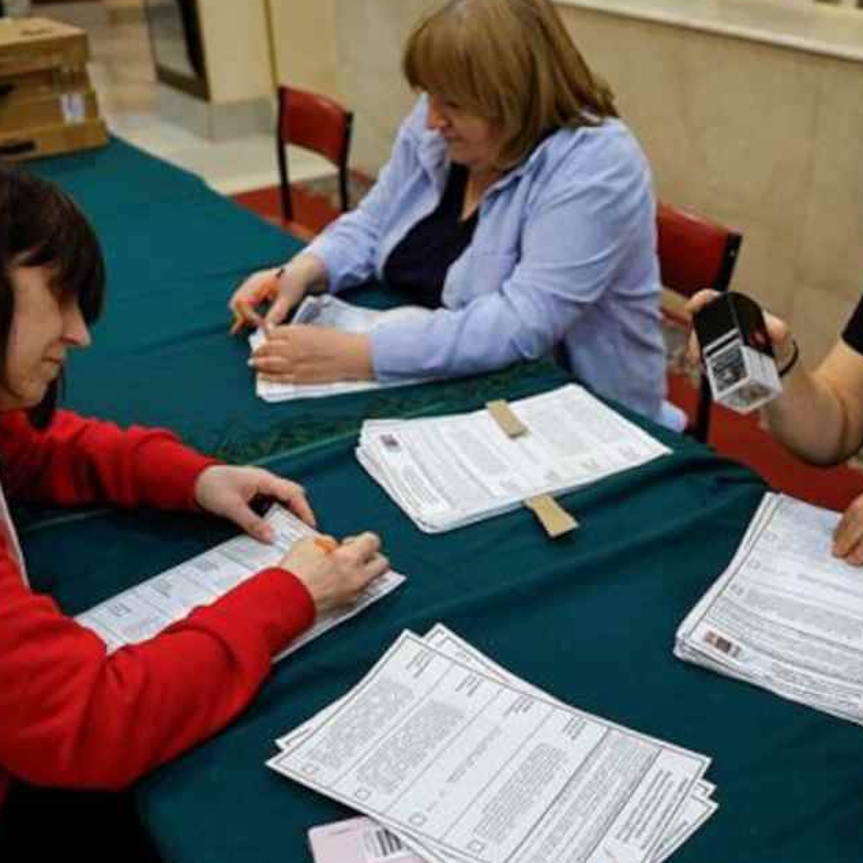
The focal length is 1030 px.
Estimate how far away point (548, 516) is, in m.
1.160
